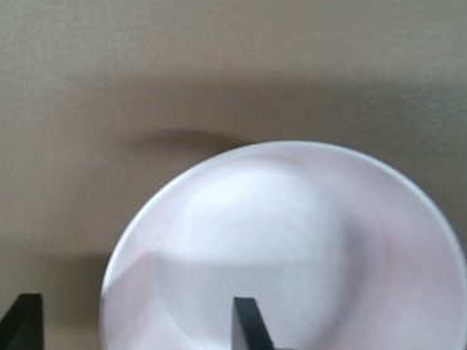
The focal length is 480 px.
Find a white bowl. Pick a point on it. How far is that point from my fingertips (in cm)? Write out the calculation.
Where the fingertips would meet: pixel (136, 337), depth ≈ 16.4 cm
White bowl: pixel (310, 229), depth ≈ 19.6 cm
Forward = object depth - fingertip depth = 19.6 - 16.4 = 3.2 cm
Right of the fingertips ≈ 6.9 cm
Down from the fingertips ≈ -3.2 cm
Total distance = sqrt(forward^2 + right^2 + down^2) = sqrt(3.2^2 + 6.9^2 + (-3.2)^2) = 8.3 cm
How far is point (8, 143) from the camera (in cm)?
19.3
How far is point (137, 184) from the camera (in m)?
0.196
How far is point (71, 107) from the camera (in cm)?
19.0
